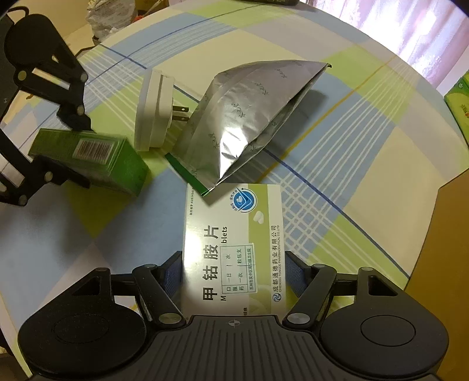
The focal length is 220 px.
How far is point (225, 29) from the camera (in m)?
0.285
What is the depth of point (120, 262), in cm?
16.3
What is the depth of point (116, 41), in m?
0.280
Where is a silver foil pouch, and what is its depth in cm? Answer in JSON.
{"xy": [255, 117], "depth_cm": 15.4}
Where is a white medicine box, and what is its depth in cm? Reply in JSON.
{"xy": [235, 234], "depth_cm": 13.7}
